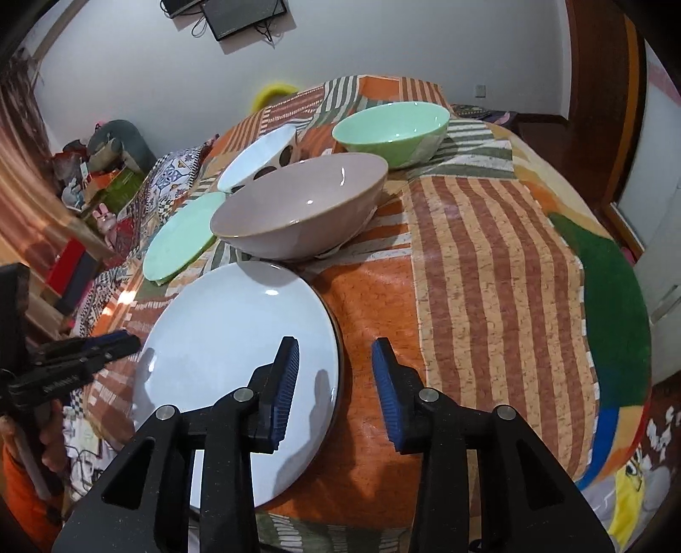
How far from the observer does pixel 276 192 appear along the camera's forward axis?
0.857ft

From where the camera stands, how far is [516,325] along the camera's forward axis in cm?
13.9

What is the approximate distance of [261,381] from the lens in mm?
87

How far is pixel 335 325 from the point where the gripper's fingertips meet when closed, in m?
0.03

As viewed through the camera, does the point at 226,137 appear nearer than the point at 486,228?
No

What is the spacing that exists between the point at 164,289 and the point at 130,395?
15.0cm

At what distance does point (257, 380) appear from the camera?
8.8cm

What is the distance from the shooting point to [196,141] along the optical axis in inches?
52.22

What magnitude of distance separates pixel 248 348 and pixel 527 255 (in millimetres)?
206

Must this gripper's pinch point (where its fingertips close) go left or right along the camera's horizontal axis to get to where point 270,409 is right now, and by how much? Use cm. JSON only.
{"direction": "left", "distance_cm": 2.0}

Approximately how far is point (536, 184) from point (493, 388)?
212 millimetres

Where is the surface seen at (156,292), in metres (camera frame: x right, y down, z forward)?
(-0.247, 0.013, 0.308)

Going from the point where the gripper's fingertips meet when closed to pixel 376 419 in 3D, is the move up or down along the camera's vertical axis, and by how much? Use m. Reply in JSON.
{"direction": "down", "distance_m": 0.040}

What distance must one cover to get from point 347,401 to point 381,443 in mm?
33

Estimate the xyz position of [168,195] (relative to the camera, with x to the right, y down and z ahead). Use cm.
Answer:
(-49.4, -26.1, 64.7)

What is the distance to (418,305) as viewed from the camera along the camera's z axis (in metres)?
0.16

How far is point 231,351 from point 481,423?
16.9 cm

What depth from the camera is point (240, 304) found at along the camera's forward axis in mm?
198

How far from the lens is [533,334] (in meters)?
0.14

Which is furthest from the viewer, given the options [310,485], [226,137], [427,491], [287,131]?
[226,137]

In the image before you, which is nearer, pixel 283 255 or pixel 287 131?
pixel 283 255

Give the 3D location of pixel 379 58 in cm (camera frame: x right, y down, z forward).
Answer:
(25.1, -123.9, 104.3)

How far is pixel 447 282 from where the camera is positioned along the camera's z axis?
161mm

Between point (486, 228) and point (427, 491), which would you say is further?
point (486, 228)

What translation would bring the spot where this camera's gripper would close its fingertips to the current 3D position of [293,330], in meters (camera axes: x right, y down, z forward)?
(-0.027, -0.006, 0.039)

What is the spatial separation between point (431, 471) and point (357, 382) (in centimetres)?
10.2

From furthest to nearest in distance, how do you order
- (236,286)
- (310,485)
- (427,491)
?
1. (236,286)
2. (310,485)
3. (427,491)
